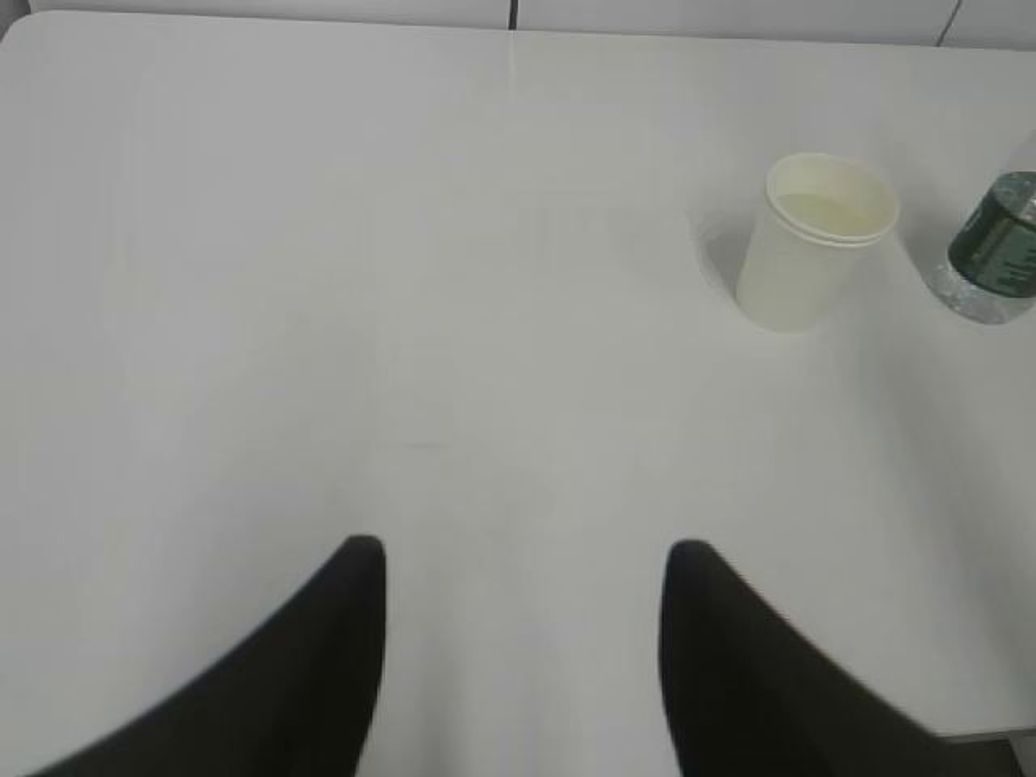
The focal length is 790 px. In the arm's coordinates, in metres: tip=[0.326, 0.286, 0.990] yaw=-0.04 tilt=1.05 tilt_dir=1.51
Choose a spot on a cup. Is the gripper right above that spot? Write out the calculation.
Cup: at (829, 209)
Going straight down, the gripper lands: below the picture
Error right in the picture ≈ 0.181 m
Error up in the picture ≈ 0.305 m
Picture right, in the arm's axes = (cos(yaw), sin(yaw)) = (cos(-0.04), sin(-0.04)) = (0.999, -0.040)
Picture up, in the arm's axes = (-sin(yaw), cos(yaw)) = (0.040, 0.999)
Move = error right × picture right + error up × picture up = 0.181 × (0.999, -0.040) + 0.305 × (0.040, 0.999) = (0.193, 0.297) m
New position = tip + move = (0.326, 0.286) + (0.193, 0.297) = (0.519, 0.583) m
Length of the move = √(0.193² + 0.297²) = 0.354 m
Lined up (within 0.02 m)? 0.354 ≥ 0.02, so no
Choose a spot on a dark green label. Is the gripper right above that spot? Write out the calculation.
Dark green label: at (991, 251)
Going straight down, the gripper lands: below the picture
Error right in the picture ≈ 0.278 m
Error up in the picture ≈ 0.294 m
Picture right, in the arm's axes = (cos(yaw), sin(yaw)) = (cos(-0.04), sin(-0.04)) = (0.999, -0.040)
Picture up, in the arm's axes = (-sin(yaw), cos(yaw)) = (0.040, 0.999)
Move = error right × picture right + error up × picture up = 0.278 × (0.999, -0.040) + 0.294 × (0.040, 0.999) = (0.289, 0.283) m
New position = tip + move = (0.326, 0.286) + (0.289, 0.283) = (0.615, 0.569) m
Length of the move = √(0.289² + 0.283²) = 0.404 m
Lined up (within 0.02 m)? 0.404 ≥ 0.02, so no
